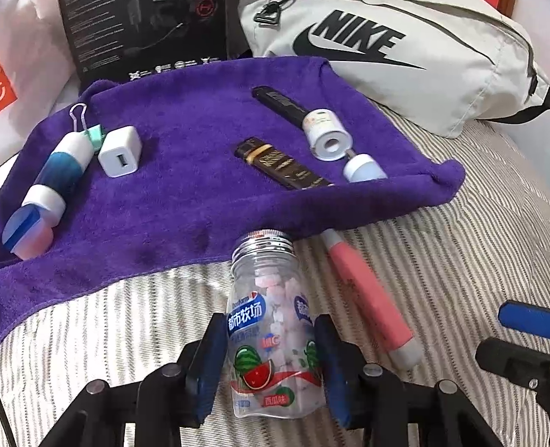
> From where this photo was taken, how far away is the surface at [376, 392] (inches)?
Somewhere near 2.4 inches.
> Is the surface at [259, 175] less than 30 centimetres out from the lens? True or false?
true
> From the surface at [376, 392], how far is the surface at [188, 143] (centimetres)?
They're about 20.5 centimetres apart.
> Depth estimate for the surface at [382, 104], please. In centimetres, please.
26.4 centimetres, roughly.
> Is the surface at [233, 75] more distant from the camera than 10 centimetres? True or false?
true
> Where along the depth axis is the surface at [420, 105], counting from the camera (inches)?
9.1 inches or so.
